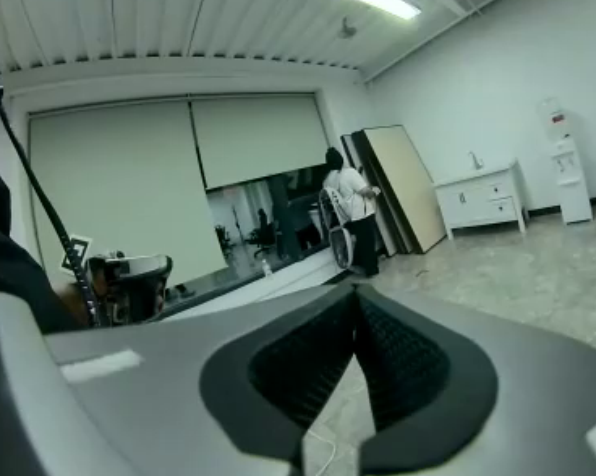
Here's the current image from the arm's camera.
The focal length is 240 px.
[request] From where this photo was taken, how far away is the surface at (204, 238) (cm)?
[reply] 272.8 cm
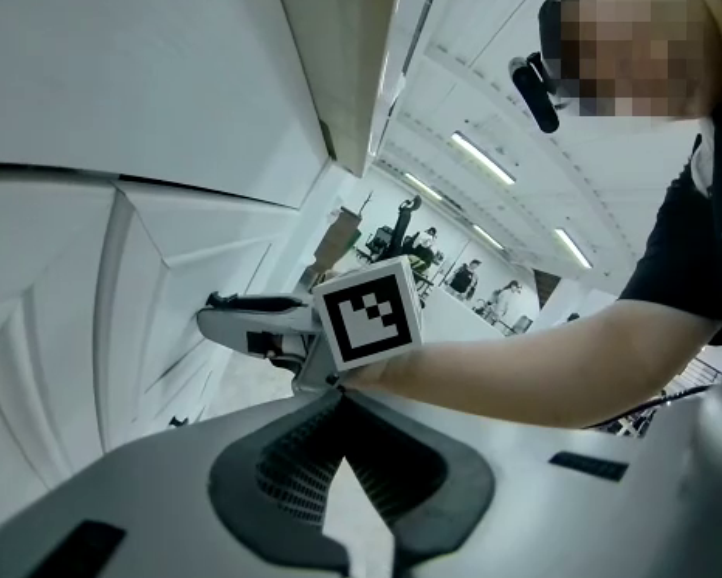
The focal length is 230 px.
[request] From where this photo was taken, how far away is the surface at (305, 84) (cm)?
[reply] 12.7 cm
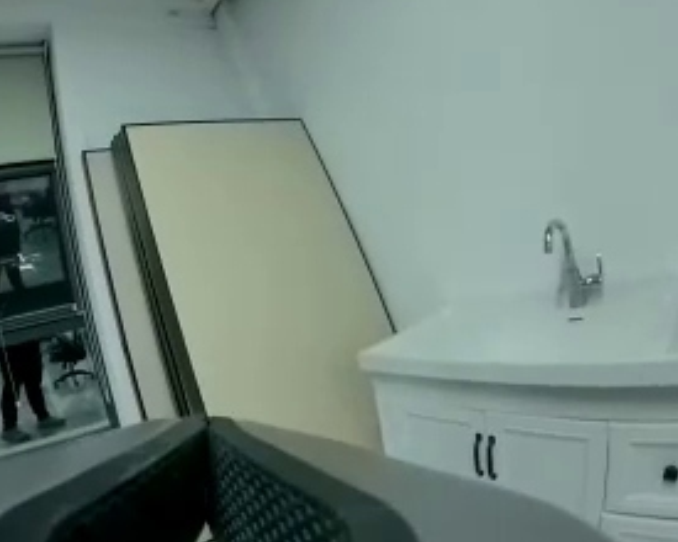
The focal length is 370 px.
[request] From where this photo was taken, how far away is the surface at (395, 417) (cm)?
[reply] 116.3 cm
